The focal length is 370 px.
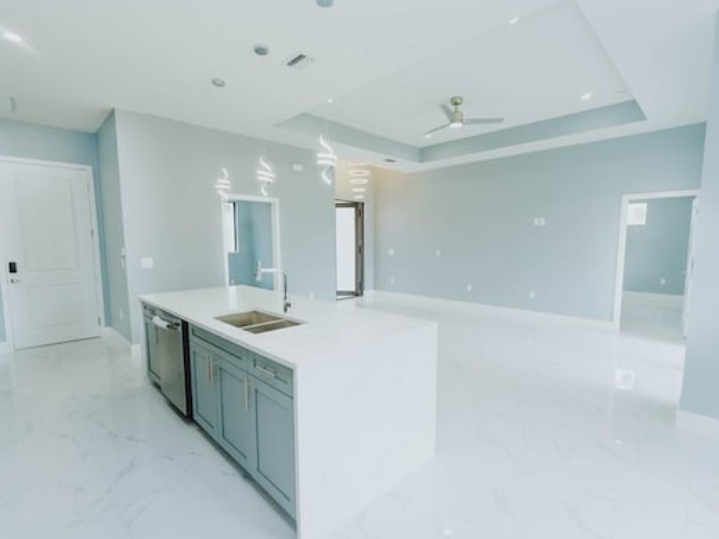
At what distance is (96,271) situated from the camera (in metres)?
4.96

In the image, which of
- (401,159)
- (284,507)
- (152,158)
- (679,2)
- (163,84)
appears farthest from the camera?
(401,159)

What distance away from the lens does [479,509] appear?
6.23 ft

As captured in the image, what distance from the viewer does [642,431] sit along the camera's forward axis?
2.64 m

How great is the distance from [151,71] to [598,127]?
5043 mm

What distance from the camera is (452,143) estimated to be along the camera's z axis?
6177mm

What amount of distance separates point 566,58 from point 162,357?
14.3ft

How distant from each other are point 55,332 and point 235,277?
266 cm

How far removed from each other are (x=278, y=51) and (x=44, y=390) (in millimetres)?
3554

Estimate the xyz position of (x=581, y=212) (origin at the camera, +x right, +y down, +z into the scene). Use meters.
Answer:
(3.33, -0.85, 5.56)

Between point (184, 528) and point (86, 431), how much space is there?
1.39m

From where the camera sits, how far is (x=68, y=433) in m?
2.62

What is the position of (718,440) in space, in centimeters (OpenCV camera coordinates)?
(245, 117, 250)

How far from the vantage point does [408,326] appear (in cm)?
219

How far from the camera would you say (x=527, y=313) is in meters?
6.20

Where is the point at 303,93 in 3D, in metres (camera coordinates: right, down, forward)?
(-0.54, -1.70, 3.63)

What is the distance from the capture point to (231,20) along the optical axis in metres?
2.45

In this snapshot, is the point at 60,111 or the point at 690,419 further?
the point at 60,111

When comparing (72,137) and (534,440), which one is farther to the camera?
(72,137)

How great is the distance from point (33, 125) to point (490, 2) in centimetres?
514

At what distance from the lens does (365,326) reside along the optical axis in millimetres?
2205

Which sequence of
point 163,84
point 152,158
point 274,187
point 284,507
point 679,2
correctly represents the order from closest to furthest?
point 284,507 < point 679,2 < point 163,84 < point 152,158 < point 274,187
